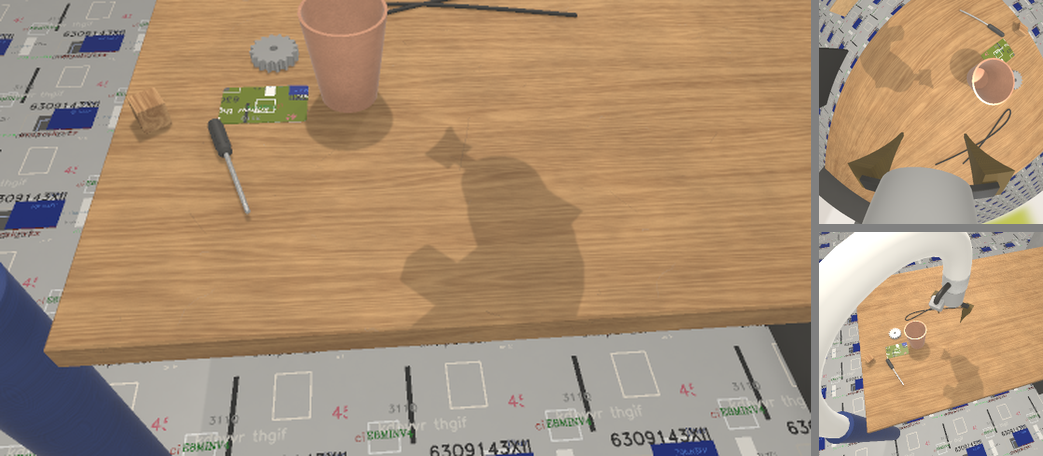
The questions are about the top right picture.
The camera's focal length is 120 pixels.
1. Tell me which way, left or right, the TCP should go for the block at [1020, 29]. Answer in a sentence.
The block at [1020, 29] is positioned to the gripper's right.
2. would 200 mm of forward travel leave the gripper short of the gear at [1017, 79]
nope
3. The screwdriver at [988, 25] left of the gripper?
nope
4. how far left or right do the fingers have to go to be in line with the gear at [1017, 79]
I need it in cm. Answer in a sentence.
To line the gripper up with the gear at [1017, 79], it needs to move 20.3 cm right.
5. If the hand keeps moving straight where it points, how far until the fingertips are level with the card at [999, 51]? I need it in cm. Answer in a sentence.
Along where the gripper points, the separation between its tips and the card at [999, 51] is 14.9 cm.
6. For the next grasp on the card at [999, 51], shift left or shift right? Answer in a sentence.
Relative to the end effector, the card at [999, 51] falls on the right.
